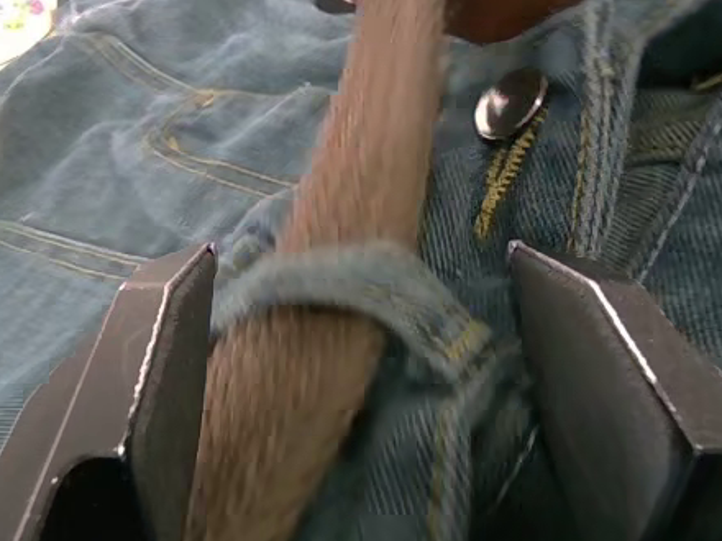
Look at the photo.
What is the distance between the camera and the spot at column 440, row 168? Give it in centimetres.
12 cm

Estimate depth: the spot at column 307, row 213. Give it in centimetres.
11 cm

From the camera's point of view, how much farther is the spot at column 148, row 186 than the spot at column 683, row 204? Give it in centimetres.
8 cm

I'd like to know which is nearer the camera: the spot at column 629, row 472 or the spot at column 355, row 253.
the spot at column 629, row 472

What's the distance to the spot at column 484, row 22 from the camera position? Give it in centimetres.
13 cm

